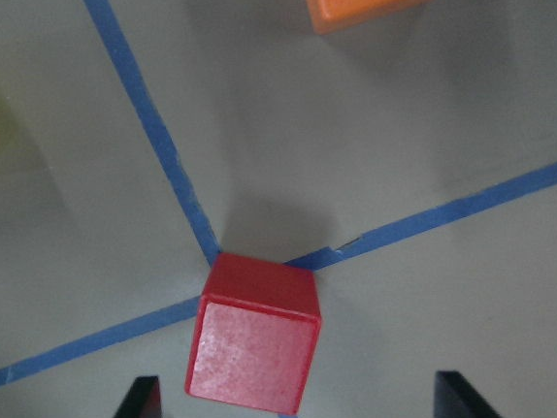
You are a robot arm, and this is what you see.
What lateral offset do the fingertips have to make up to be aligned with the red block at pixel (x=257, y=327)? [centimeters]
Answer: left by 1.4
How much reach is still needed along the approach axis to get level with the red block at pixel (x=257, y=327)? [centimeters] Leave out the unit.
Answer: 2.1
